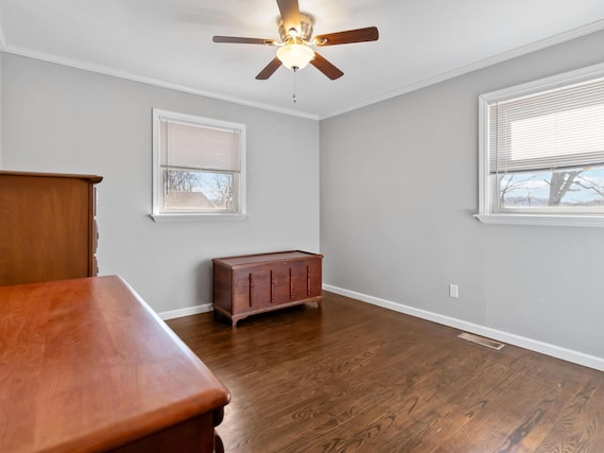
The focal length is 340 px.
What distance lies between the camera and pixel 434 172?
346 centimetres

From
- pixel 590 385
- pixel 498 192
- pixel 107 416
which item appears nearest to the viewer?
pixel 107 416

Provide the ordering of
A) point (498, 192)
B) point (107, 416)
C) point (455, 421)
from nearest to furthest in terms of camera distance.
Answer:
point (107, 416)
point (455, 421)
point (498, 192)

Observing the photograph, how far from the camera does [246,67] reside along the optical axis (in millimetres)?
3093

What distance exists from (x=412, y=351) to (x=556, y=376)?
0.96 meters

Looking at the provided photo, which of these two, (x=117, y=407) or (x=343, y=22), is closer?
(x=117, y=407)

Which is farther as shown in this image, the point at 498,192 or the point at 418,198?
the point at 418,198

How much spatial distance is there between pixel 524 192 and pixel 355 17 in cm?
200

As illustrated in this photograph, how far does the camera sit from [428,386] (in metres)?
2.27

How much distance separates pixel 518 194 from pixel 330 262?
7.80ft

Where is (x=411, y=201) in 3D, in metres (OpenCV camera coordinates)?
(1.18, -0.28, 3.68)

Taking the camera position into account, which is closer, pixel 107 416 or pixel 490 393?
pixel 107 416

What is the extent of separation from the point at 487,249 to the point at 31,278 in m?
3.35

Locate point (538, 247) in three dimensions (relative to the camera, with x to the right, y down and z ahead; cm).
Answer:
(193, 17, 280)

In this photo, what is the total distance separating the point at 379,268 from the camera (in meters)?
4.02

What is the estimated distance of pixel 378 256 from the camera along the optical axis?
4.03m

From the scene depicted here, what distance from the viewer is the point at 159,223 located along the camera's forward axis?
11.2ft

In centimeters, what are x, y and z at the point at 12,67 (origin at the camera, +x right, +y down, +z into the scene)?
(-237, -130, 269)

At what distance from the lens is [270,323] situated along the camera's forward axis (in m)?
3.49

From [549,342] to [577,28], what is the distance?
238 cm

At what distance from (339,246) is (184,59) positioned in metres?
2.81

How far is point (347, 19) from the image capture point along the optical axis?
238cm

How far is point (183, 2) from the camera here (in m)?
2.15
